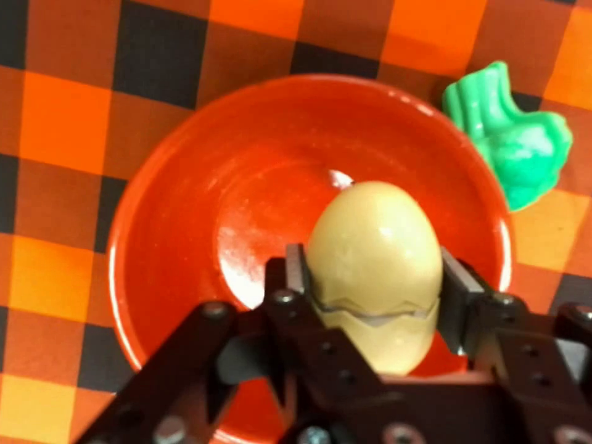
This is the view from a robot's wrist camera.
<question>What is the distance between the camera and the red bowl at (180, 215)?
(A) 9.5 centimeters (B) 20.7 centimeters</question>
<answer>(B)</answer>
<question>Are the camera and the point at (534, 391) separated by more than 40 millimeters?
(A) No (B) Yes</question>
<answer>(B)</answer>
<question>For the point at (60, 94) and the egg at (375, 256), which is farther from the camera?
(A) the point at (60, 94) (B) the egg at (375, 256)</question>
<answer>(A)</answer>
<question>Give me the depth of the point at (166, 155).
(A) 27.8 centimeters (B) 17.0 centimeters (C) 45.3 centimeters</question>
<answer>(B)</answer>
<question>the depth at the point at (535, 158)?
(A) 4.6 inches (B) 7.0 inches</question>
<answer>(B)</answer>
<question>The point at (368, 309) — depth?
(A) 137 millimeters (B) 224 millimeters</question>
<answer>(A)</answer>
